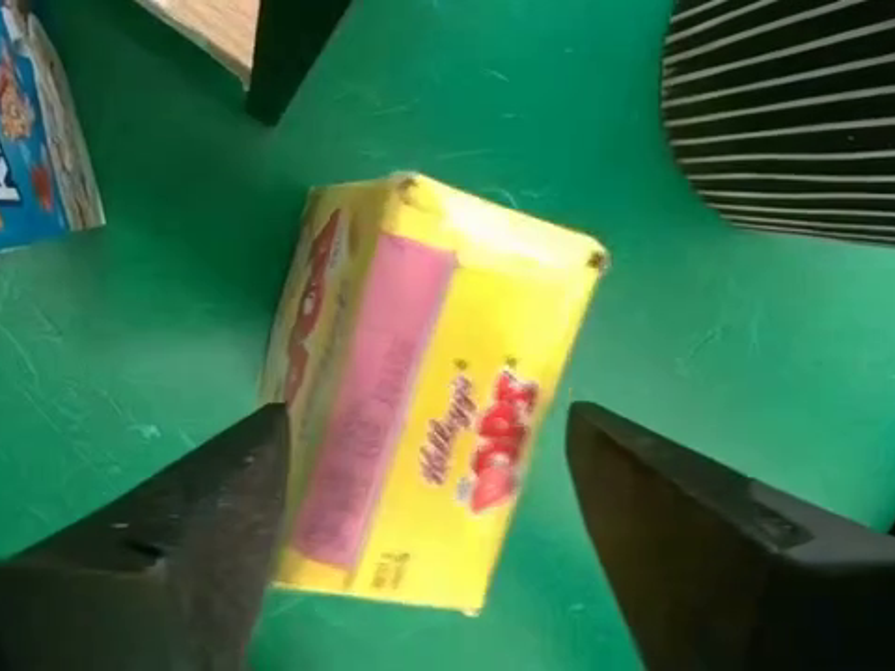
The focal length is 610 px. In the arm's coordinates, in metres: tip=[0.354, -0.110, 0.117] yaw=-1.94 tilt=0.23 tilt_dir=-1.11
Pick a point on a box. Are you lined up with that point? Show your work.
Box: at (433, 306)
Going straight down, the gripper lands at: (445, 436)
Offset right in the picture ≈ -0.004 m
Offset up in the picture ≈ 0.025 m
Picture right, in the arm's axes = (cos(yaw), sin(yaw)) = (cos(-1.94), sin(-1.94)) = (-0.361, -0.933)
Picture up, in the arm's axes = (-sin(yaw), cos(yaw)) = (0.933, -0.361)
Move = offset right × picture right + offset up × picture up = -0.004 × (-0.361, -0.933) + 0.025 × (0.933, -0.361) = (0.025, -0.005) m
New position = tip + move = (0.354, -0.110) + (0.025, -0.005) = (0.379, -0.115) m
Distance to move = √(0.025² + (-0.005)²) = 0.025 m
Lined up (within 0.02 m)? 0.025 ≥ 0.02, so no
